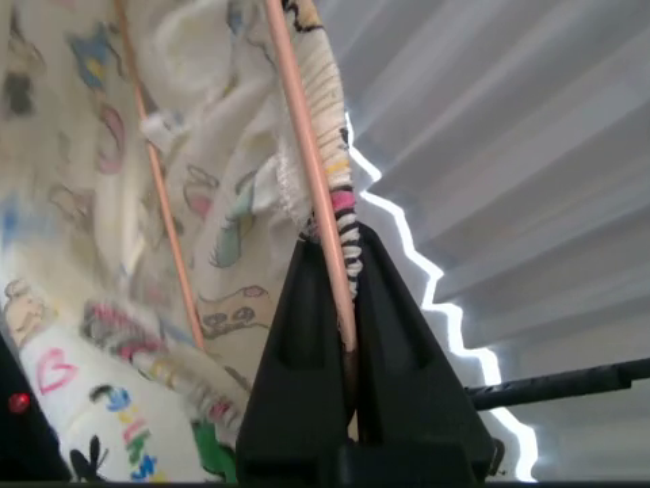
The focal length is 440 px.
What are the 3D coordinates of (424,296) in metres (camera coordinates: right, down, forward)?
(0.309, 0.163, 1.403)

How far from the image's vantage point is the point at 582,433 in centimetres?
132.4

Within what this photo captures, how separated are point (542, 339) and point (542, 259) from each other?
0.262 m

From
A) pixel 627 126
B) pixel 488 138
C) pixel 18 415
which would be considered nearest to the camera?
pixel 18 415

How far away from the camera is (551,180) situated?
1.170 metres

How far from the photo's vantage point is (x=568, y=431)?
1.354 m

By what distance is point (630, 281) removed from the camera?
109.9 centimetres

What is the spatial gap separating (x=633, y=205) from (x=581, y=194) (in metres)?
0.112

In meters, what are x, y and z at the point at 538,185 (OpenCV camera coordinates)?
(0.565, -0.157, 1.202)

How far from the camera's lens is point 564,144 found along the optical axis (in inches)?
43.91

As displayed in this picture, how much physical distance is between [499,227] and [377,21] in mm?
734

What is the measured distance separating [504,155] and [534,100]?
0.163 m

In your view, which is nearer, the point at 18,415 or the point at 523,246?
the point at 18,415

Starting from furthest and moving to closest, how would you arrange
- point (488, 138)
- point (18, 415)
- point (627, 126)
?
point (488, 138)
point (627, 126)
point (18, 415)

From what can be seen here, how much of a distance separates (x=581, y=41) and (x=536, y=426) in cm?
109.1

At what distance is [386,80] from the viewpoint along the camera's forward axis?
1.435 metres

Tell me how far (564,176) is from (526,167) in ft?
0.322

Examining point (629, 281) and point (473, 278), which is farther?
point (473, 278)

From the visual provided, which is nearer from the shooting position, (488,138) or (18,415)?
(18,415)

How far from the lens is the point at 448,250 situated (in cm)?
148.8

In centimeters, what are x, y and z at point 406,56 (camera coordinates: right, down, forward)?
(24.7, -57.0, 135.0)

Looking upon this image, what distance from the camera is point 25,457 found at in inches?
23.19

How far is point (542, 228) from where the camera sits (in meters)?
1.231
